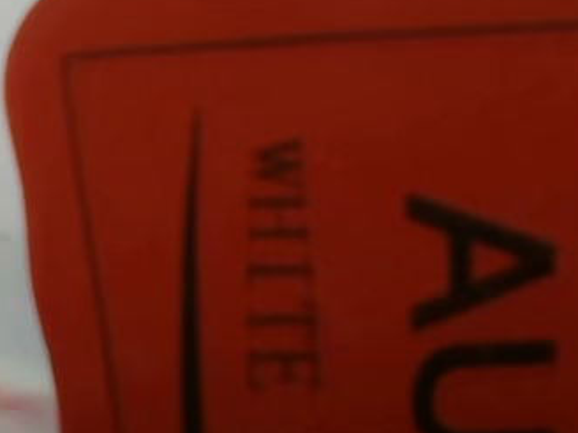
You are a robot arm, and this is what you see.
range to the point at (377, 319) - 3.6 inches
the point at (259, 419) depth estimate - 3.7 inches
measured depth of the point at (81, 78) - 3.5 inches
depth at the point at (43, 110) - 3.5 inches
